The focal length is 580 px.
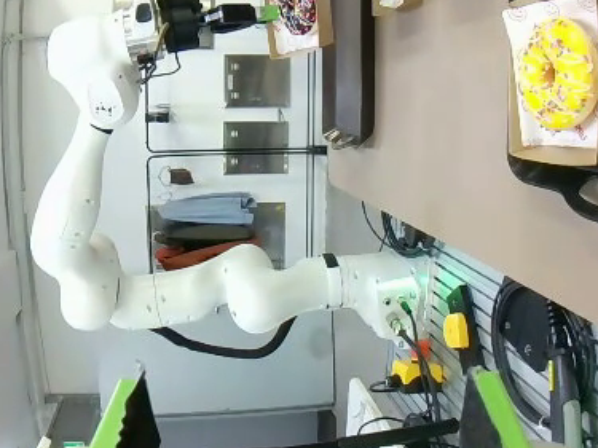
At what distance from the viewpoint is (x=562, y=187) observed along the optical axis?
1.432 ft

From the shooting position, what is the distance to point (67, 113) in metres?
4.169

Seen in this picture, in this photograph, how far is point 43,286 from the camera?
4297 millimetres

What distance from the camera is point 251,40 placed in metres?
4.391

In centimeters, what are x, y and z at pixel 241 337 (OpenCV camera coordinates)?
(-45.7, 90.0, 452.7)

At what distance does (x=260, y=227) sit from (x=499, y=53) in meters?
4.096

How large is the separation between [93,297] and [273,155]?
3.716 m

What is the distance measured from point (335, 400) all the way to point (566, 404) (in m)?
4.281

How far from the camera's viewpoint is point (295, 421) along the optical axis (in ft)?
15.504

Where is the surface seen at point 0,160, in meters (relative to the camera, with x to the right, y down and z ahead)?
(-2.140, -0.459, 3.764)

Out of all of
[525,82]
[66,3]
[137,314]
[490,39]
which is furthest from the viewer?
[66,3]

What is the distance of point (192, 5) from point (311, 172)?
12.695ft

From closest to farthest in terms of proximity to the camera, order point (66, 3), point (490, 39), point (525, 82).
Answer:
point (525, 82), point (490, 39), point (66, 3)

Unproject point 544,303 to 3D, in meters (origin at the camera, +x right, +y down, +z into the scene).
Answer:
(0.322, 0.105, 0.709)

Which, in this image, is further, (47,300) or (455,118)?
(47,300)

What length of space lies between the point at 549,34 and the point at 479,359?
62.8cm

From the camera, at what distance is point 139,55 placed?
31.21 inches

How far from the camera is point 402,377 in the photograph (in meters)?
1.067

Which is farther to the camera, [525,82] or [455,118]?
[455,118]

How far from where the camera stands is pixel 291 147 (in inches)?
180.49

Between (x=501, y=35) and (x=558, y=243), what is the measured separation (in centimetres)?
22.8

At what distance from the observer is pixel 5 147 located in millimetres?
3837

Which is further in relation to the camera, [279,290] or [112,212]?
[112,212]
